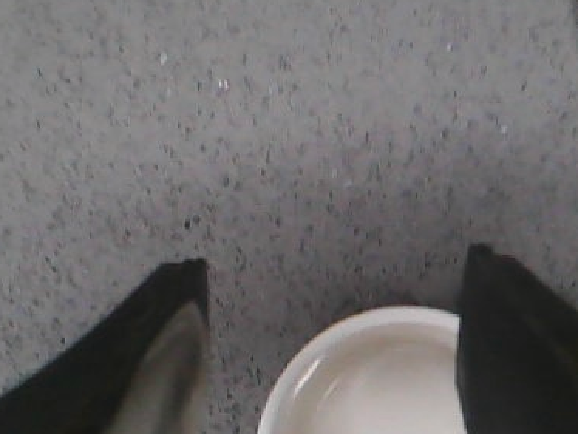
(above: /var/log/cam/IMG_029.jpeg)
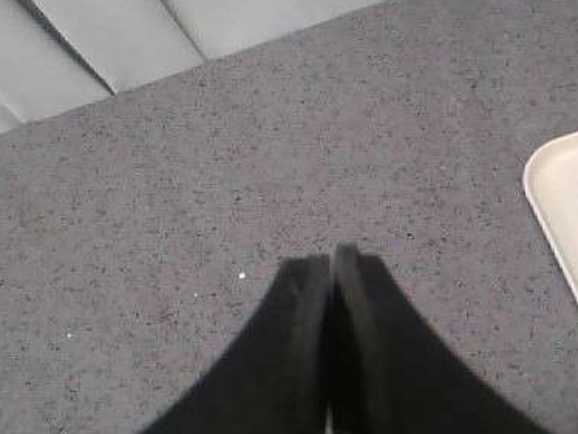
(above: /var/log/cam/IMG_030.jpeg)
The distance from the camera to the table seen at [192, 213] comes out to 23.1 inches.
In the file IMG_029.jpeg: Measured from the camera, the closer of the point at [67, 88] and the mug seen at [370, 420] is the mug seen at [370, 420].
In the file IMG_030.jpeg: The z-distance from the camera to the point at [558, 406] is 16.9 inches.
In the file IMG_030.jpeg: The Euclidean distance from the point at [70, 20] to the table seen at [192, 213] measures 7.2 inches.
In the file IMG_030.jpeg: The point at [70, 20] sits 23.6 inches from the camera.
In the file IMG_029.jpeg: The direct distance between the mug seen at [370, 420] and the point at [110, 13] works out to 9.3 inches.
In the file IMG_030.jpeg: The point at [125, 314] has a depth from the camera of 22.0 inches.
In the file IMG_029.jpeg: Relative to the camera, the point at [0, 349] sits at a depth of 13.8 inches.
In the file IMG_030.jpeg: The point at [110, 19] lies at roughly 23.9 inches from the camera.
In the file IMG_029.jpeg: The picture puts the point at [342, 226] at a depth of 13.7 inches.
